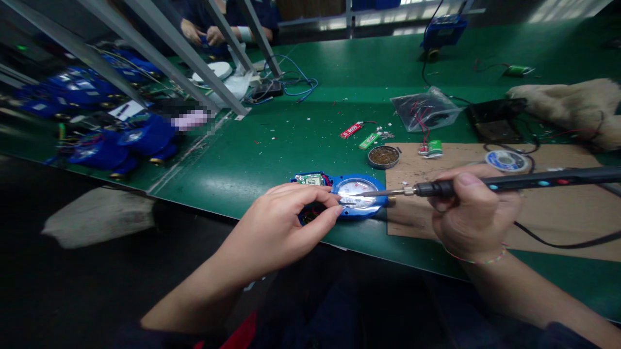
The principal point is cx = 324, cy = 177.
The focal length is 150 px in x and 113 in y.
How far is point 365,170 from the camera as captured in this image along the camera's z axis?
357mm

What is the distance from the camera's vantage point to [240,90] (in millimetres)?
628

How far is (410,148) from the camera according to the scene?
0.368 metres

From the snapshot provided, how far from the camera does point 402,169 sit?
339 millimetres

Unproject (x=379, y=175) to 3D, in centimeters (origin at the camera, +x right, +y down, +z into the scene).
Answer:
(12.4, -0.6, 34.2)

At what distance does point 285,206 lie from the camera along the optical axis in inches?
5.24

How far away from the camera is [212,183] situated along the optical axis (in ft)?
1.346

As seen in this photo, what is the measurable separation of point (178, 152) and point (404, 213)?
71.7 cm

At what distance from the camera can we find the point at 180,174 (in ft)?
1.486

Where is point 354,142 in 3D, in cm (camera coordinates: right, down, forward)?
(8.3, -12.4, 40.5)

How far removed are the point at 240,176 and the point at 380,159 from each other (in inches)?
14.37

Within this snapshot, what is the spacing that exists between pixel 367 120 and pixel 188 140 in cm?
62.1

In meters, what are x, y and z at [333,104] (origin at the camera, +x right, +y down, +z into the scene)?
(0.033, -0.327, 0.507)

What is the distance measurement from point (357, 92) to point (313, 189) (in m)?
0.565

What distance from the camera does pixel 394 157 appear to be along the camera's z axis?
335 millimetres

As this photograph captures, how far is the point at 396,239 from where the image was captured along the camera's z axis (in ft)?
0.885
